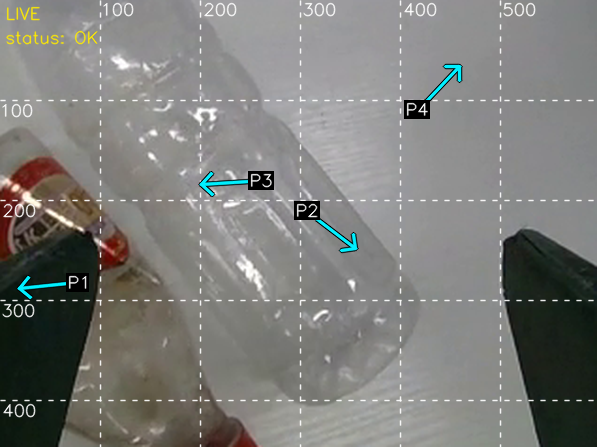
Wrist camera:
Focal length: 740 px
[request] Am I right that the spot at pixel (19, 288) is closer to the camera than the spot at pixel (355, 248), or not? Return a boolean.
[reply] true
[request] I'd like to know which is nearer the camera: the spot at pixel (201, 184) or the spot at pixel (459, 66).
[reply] spot at pixel (201, 184)
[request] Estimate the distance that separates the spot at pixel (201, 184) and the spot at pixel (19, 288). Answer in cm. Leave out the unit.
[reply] 13.0
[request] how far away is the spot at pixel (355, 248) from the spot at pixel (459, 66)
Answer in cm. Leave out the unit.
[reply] 13.0
